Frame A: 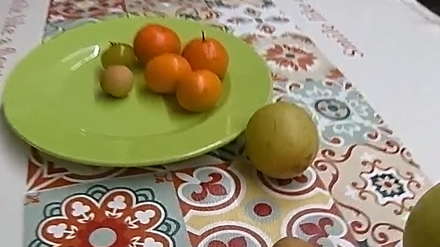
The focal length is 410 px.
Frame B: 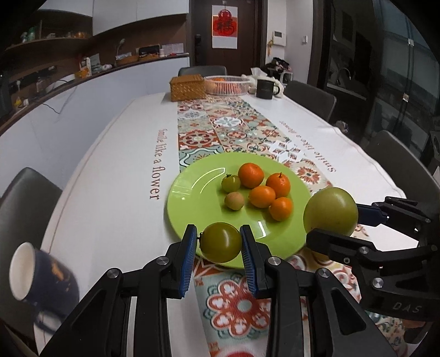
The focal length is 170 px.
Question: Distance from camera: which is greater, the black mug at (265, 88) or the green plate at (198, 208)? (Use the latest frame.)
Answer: The black mug.

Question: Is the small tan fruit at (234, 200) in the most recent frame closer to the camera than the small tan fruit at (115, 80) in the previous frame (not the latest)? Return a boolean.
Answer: True

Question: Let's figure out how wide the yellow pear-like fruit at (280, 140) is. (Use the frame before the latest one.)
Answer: 4.8 cm.

